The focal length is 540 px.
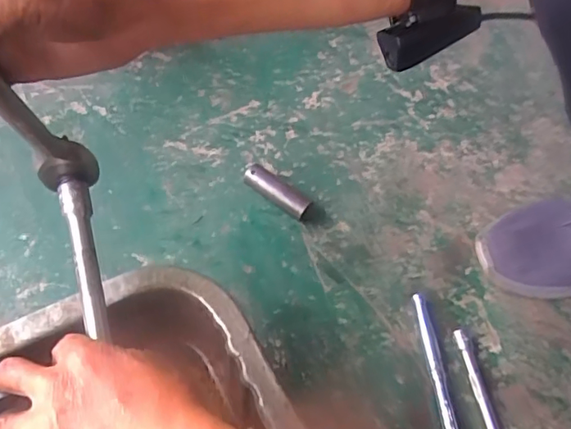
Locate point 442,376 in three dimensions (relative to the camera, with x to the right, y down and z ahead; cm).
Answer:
(14.4, 14.8, 50.7)

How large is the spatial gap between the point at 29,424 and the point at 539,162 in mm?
599

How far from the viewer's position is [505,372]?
1.728 ft

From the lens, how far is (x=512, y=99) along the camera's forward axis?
71.5 cm

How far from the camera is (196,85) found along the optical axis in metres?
0.686

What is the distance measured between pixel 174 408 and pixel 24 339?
0.159 m

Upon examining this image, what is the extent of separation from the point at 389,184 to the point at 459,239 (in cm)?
9.8

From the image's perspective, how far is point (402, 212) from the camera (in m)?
0.613

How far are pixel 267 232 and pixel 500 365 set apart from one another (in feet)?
0.866

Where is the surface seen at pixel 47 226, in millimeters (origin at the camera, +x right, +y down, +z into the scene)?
(-248, 12, 559)

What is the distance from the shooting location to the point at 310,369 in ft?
1.687

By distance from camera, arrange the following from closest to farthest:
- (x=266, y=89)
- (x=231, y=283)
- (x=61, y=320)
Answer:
(x=61, y=320) < (x=231, y=283) < (x=266, y=89)

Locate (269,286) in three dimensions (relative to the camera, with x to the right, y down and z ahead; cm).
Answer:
(-1.7, 7.3, 55.6)

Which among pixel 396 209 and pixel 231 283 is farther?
pixel 396 209

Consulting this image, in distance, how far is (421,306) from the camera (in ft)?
1.793

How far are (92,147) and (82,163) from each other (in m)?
0.243

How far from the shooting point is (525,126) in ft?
2.255

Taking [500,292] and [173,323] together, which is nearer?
[173,323]

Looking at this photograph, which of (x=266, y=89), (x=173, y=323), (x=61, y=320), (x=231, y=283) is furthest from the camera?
(x=266, y=89)

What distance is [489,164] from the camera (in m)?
0.657

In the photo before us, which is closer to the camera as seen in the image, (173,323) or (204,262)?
(173,323)

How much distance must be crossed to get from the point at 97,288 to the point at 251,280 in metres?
0.208

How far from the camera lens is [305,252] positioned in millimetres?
579
